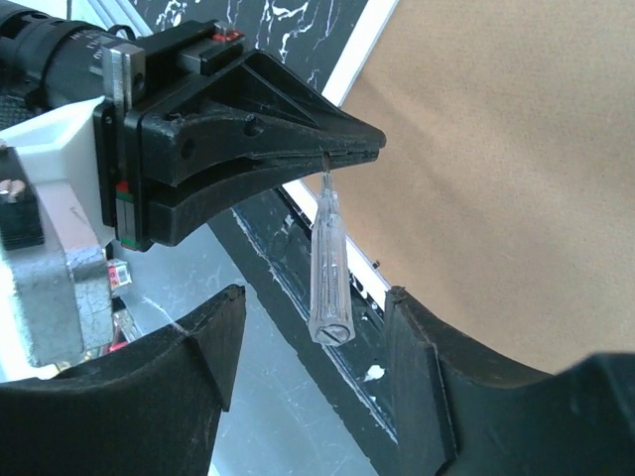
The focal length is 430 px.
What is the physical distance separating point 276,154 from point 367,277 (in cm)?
17.1

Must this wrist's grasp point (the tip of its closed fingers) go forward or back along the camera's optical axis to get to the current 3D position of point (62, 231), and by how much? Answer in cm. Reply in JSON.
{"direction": "back", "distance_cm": 3.5}

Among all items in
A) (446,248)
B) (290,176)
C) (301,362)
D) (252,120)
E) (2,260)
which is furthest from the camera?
(301,362)

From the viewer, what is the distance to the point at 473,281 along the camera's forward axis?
0.277 metres

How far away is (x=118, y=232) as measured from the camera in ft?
0.566

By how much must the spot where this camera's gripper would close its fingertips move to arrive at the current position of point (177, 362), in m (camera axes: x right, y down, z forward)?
(-0.025, 0.004, -0.067)

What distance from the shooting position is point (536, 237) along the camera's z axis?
0.242 m

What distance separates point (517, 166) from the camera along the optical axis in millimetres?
240

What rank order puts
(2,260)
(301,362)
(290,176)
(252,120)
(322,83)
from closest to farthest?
(2,260) → (252,120) → (290,176) → (322,83) → (301,362)

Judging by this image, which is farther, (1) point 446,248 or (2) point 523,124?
(1) point 446,248

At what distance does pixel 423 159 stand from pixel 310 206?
0.372 feet

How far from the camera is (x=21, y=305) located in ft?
0.359

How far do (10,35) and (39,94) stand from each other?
0.029 meters

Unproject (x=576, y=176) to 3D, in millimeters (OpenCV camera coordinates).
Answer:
(137, -33, 220)

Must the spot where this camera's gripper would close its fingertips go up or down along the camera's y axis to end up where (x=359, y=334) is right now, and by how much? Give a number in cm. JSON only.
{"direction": "down", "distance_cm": 7.0}

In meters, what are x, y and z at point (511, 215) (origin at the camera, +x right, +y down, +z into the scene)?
(0.115, -0.013, 0.249)

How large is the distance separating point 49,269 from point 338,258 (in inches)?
3.23

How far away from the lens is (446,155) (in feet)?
0.883

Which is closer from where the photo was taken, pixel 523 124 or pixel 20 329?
pixel 20 329

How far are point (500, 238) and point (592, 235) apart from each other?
50mm

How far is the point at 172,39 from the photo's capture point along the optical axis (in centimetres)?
17.5

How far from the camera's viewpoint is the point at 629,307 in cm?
21.7

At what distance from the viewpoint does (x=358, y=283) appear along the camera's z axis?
35.5 centimetres

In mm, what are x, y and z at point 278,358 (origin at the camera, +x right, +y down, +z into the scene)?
(-44, 139, 496)

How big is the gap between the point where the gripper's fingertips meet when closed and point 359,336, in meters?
0.259

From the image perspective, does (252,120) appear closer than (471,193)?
Yes

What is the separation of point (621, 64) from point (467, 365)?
0.198 m
